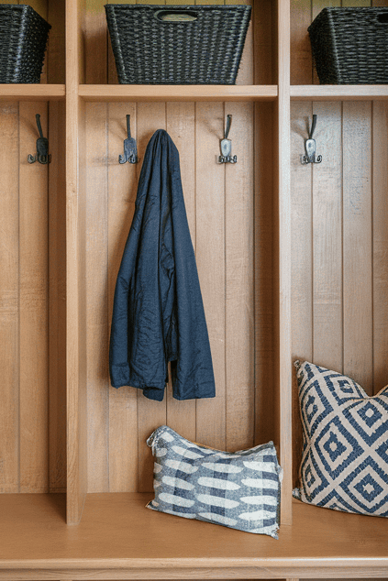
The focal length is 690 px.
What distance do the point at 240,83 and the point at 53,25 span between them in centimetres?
62

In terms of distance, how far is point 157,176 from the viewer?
205 cm

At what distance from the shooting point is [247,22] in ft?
5.87

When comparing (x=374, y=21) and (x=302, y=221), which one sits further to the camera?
(x=302, y=221)

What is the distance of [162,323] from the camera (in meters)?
2.08

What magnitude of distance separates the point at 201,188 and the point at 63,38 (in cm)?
64

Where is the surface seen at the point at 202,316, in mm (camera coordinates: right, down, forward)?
(25, 76, 2099)

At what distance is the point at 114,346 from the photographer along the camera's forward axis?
6.86 ft

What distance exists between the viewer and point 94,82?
2112 mm

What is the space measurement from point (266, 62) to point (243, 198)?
1.42 ft

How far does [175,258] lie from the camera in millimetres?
2052

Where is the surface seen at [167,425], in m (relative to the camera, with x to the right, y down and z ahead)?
(-0.08, 0.42, 2.23)

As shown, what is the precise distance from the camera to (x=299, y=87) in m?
1.87

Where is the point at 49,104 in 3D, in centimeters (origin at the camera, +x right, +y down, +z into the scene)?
(-45, -58, 211)

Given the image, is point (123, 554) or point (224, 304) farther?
point (224, 304)

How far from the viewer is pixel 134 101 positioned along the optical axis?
6.88 feet

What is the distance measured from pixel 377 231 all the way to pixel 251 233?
397 millimetres

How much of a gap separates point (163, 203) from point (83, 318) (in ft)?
1.38

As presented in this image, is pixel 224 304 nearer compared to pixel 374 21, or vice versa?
pixel 374 21

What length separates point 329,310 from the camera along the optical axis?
2193 millimetres

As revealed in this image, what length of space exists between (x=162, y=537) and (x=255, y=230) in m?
0.93
